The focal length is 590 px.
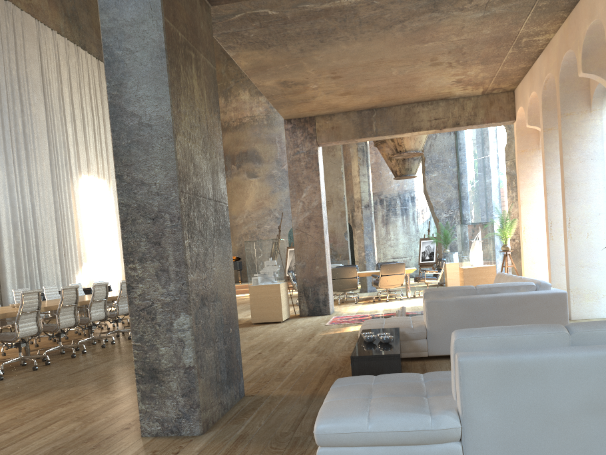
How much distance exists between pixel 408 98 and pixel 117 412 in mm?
8126

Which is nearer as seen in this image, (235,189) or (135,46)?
(135,46)

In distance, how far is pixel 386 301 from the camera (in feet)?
43.9

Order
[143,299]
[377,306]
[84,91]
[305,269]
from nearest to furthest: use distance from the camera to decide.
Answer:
[143,299], [305,269], [377,306], [84,91]

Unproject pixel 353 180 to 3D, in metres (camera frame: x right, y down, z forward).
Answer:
(1.51, -1.36, 17.66)

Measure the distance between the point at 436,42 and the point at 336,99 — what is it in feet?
8.74

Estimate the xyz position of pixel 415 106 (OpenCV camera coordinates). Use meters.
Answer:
(2.09, -2.22, 11.29)

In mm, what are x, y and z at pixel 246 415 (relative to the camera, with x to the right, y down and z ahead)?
(-424, 1395, 4229)

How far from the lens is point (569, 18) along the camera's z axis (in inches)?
301

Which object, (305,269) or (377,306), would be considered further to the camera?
(377,306)

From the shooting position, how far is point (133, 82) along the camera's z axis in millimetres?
3959

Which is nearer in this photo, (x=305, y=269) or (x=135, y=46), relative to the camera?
(x=135, y=46)

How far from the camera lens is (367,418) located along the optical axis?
2.71 meters

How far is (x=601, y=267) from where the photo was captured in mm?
7980

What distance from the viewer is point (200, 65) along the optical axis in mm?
4630

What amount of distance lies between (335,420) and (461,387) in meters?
0.60

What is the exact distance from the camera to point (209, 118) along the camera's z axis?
4705 millimetres

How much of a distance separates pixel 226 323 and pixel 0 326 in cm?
650

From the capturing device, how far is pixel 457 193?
1740cm

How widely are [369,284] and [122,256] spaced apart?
30.7 feet

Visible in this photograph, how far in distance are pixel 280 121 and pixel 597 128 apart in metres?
18.8

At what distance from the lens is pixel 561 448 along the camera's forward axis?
8.35 feet

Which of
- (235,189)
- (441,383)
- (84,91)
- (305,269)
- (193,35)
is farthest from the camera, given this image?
(235,189)
